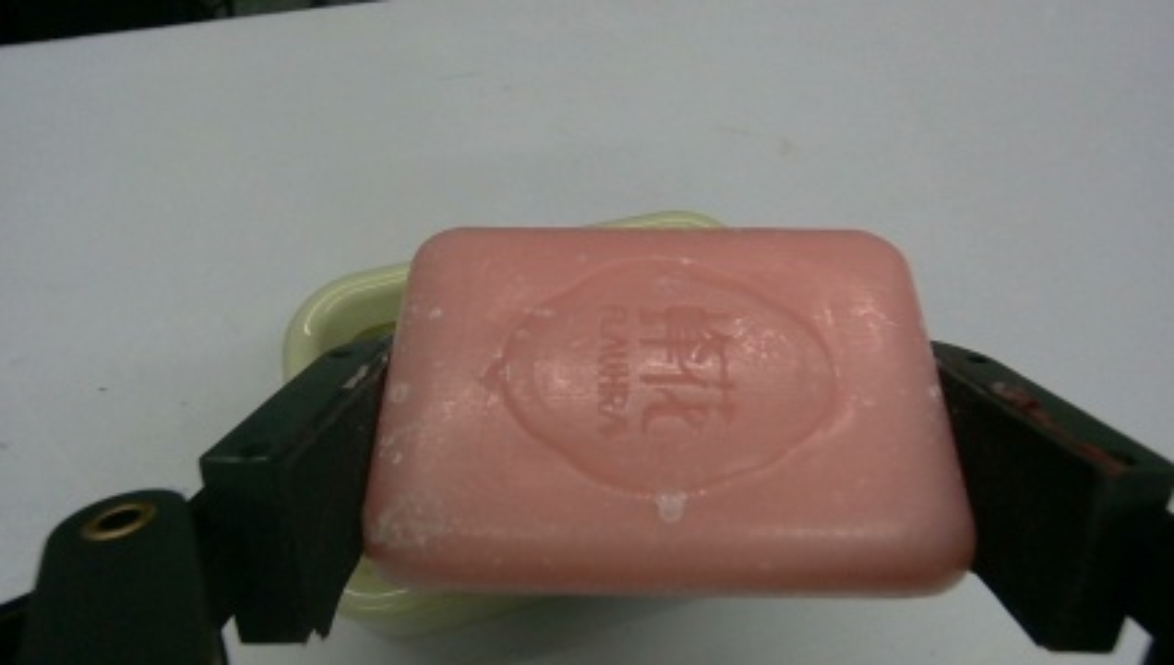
Prompt: How far apart are the pink soap bar at (x=665, y=408) and the pale yellow-green soap dish at (x=333, y=314) in real space, point to point, in mm? No need to be exact.
Response: Around 106 millimetres.

Prompt: Give the depth of the pink soap bar relative to the camera. I need it in mm. No need to be exact.
Response: The pink soap bar sits about 76 millimetres away.

Prompt: Need depth of the pale yellow-green soap dish from the camera. I need it in mm. No need to be exact.
Response: Estimated at 151 millimetres.

Prompt: To pick up the pink soap bar, how wide is it across, in mm? No need to be exact.
Response: Probably around 49 millimetres.

